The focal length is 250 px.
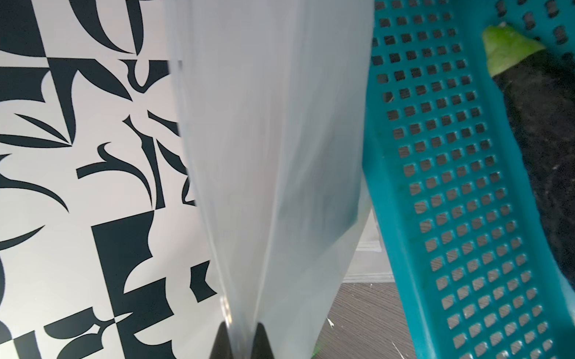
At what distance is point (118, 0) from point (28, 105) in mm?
279

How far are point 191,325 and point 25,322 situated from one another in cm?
34.6

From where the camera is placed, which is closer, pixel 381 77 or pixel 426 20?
pixel 381 77

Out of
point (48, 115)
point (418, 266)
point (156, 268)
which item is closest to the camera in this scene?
point (418, 266)

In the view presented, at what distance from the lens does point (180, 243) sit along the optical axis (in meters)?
0.592

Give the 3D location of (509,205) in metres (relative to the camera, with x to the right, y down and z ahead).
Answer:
(0.146, 0.017, 0.187)

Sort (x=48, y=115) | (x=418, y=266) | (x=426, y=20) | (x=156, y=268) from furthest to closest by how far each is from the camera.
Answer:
(x=156, y=268) → (x=48, y=115) → (x=426, y=20) → (x=418, y=266)

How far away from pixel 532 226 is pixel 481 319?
0.241ft

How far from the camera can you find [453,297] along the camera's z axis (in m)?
0.156

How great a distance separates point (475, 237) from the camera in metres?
0.171

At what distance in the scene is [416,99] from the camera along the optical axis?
0.548ft

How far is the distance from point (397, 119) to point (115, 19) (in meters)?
0.626

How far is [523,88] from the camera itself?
0.162 meters

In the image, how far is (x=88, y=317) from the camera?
1.520 ft

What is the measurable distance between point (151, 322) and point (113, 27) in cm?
63.6

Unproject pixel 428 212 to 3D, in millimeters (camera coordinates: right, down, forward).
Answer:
(80, 19, 157)

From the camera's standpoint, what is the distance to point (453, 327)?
0.152 meters

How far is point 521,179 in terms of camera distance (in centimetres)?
18.8

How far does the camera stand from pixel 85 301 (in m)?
0.461

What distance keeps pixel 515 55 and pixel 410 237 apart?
117mm

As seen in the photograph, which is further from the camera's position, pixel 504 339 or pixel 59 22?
pixel 59 22

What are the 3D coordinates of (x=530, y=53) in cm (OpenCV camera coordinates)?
(13.5, -6.5, 16.6)

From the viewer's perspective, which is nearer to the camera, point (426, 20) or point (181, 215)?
point (426, 20)
